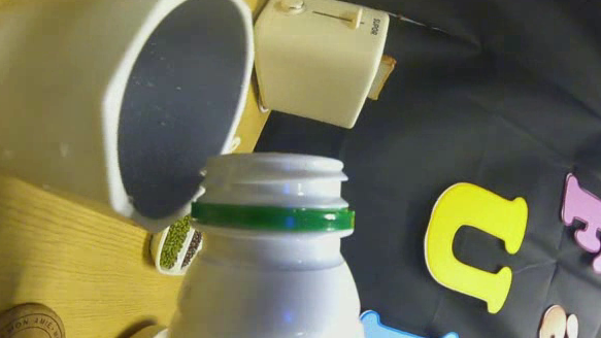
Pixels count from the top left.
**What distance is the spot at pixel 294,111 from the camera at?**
Roughly 492 millimetres

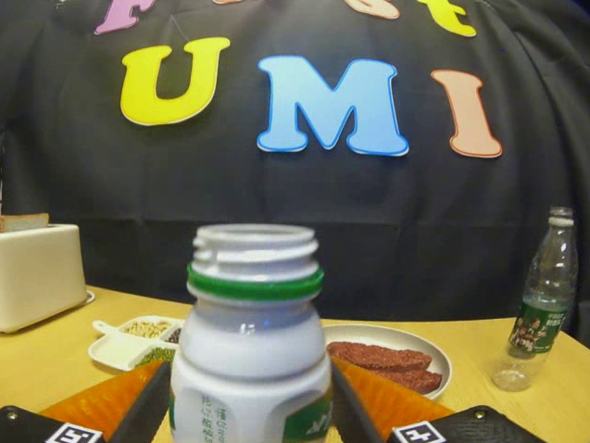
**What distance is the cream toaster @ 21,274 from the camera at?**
Roughly 275 millimetres

